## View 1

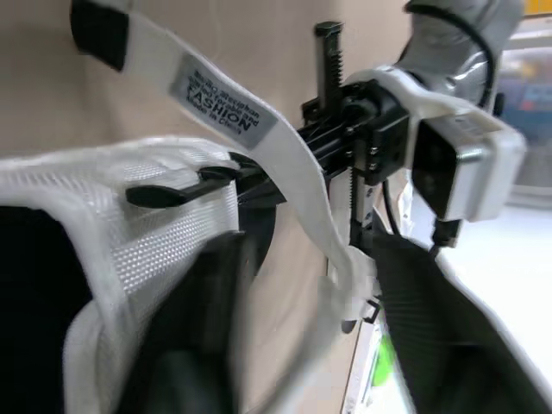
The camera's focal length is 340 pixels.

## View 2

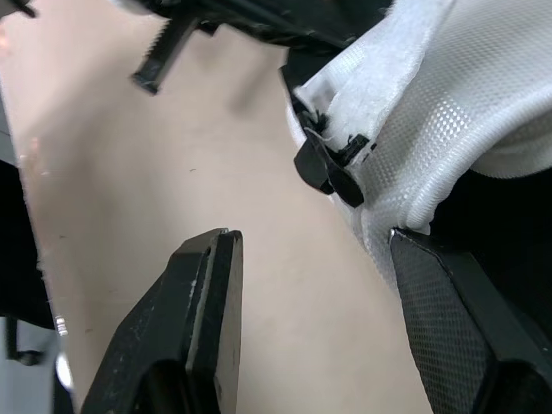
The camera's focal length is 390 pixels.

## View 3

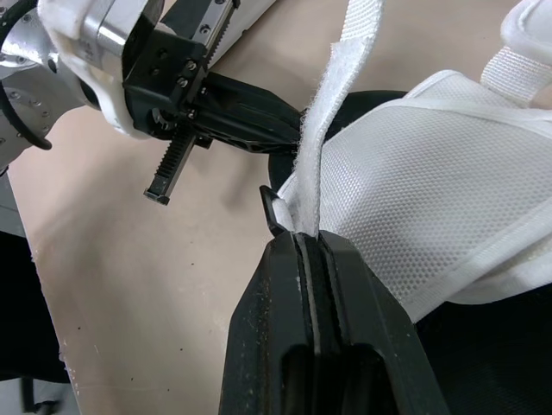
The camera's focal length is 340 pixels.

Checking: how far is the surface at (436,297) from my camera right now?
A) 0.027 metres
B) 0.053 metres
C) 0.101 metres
C
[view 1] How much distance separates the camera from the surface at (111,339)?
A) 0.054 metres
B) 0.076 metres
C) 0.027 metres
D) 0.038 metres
B
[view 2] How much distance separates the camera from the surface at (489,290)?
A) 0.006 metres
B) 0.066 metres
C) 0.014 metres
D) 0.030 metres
B
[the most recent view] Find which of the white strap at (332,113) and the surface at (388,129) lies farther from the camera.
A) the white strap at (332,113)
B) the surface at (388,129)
B
